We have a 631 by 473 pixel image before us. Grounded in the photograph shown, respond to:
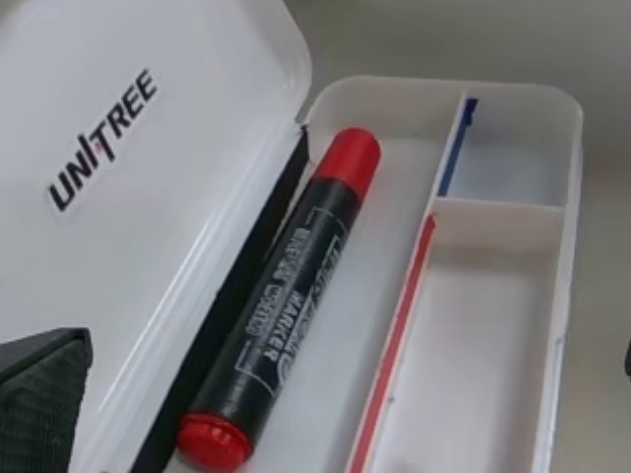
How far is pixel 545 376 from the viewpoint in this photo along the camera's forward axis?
17.8cm

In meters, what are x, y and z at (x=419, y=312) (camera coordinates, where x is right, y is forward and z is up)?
(0.027, 0.211, -0.020)

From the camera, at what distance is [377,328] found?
208 mm

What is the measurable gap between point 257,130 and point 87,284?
0.085m

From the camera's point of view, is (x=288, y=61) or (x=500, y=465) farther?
(x=288, y=61)

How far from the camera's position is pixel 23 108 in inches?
6.20

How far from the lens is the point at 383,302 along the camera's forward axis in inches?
8.43

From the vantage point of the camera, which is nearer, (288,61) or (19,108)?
(19,108)

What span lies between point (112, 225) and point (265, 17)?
0.099m

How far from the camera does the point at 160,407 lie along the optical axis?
0.164 metres

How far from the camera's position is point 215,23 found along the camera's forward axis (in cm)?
22.4

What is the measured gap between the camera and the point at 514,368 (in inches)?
7.67

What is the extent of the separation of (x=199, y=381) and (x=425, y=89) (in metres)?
0.129

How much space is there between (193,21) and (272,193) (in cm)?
5.0

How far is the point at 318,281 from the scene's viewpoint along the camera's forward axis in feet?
0.671

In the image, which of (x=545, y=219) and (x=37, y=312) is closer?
(x=37, y=312)

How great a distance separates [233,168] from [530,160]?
9.6 centimetres

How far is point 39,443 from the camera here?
0.270 ft

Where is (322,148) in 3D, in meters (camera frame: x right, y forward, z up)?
(0.002, 0.260, 0.028)

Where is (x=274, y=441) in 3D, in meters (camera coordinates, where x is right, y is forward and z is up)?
(-0.010, 0.183, -0.048)

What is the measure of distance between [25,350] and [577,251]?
0.573 feet
